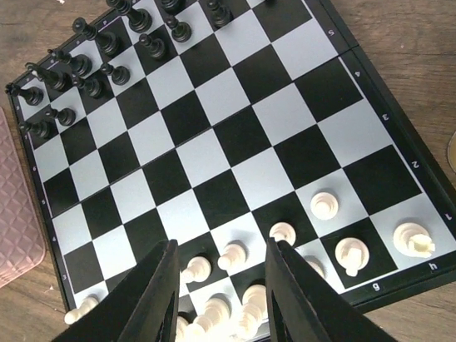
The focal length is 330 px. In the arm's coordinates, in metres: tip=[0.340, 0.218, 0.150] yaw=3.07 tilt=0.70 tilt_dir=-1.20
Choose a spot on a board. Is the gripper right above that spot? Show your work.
Board: at (261, 113)
Where the gripper would land: (284, 231)
Offset right in the picture ≈ -0.013 m
Offset up in the picture ≈ 0.076 m
Picture right, in the arm's axes = (cos(yaw), sin(yaw)) = (cos(3.07), sin(3.07)) = (-0.997, 0.072)
Picture up, in the arm's axes = (-sin(yaw), cos(yaw)) = (-0.072, -0.997)
Move = offset right · picture right + offset up · picture up = -0.013 · (-0.997, 0.072) + 0.076 · (-0.072, -0.997) = (0.007, -0.077) m
Goal = tip + move = (0.340, 0.218) + (0.007, -0.077) = (0.347, 0.141) m
Length of the move = √(0.007² + (-0.077)²) = 0.077 m
Lined up (within 0.02 m)? 0.077 ≥ 0.02, so no
